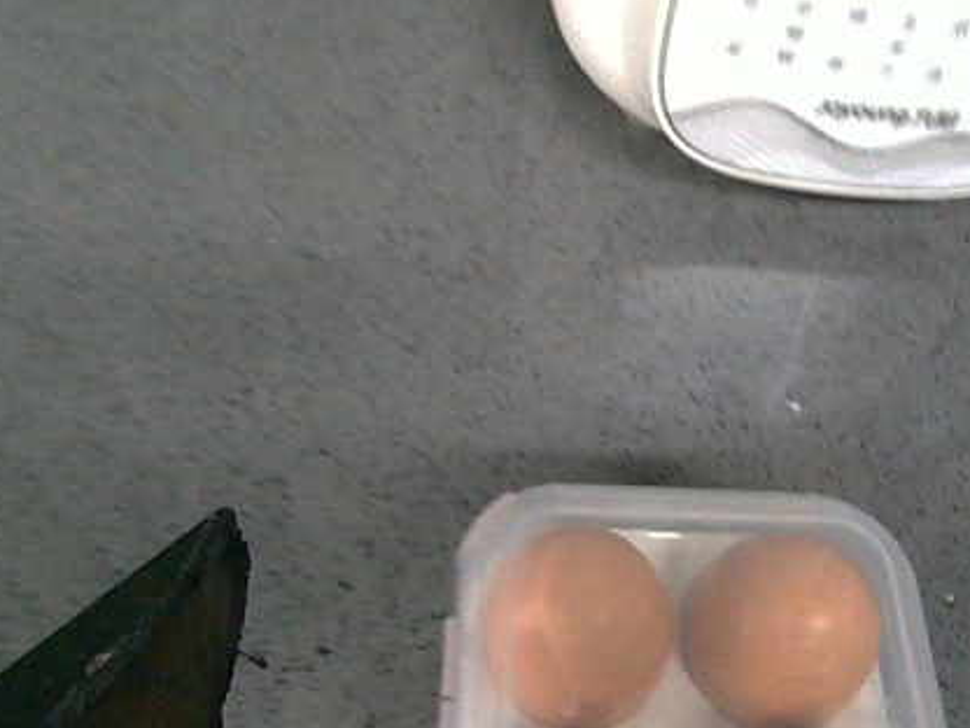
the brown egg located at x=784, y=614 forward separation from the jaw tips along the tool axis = 6 centimeters
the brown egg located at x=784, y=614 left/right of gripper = right
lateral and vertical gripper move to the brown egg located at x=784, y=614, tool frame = right: 4 centimeters, down: 8 centimeters
